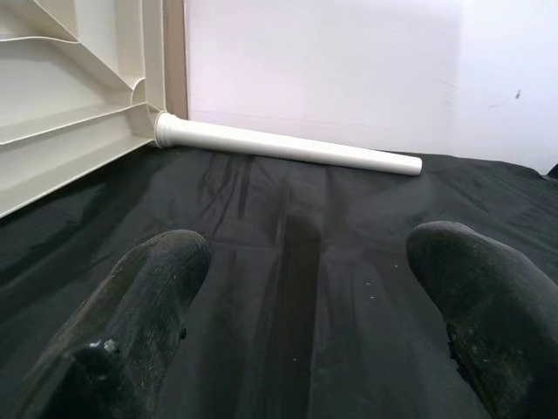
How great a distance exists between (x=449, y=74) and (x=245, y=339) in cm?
50.6

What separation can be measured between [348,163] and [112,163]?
0.29 meters

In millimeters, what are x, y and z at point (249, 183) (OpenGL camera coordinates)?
(-31, 24, -398)

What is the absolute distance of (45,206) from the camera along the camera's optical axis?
28.5 cm

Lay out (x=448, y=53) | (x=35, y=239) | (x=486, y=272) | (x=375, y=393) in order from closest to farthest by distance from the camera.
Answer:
(x=486, y=272) → (x=375, y=393) → (x=35, y=239) → (x=448, y=53)

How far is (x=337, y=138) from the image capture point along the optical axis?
0.56 meters

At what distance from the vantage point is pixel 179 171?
40.4 centimetres

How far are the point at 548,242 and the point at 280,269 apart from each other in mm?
295

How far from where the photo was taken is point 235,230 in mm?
296

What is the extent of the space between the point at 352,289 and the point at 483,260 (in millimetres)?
167

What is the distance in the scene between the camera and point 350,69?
20.92 inches

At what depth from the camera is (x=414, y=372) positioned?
0.17m

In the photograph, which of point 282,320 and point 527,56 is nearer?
point 282,320

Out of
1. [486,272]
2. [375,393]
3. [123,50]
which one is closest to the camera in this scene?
[486,272]

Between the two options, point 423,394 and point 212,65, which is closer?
point 423,394

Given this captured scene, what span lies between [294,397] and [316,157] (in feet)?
1.14

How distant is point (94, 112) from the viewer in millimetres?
348

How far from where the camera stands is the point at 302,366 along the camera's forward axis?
172 mm

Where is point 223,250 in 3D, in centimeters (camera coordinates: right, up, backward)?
(-4.0, -3.4, -26.2)

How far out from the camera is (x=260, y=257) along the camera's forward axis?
0.853 feet

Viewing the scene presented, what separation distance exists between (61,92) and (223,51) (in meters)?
0.30

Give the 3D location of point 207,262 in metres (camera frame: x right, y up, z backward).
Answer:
(-0.020, -0.016, -0.100)

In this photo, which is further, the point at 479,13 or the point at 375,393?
the point at 479,13
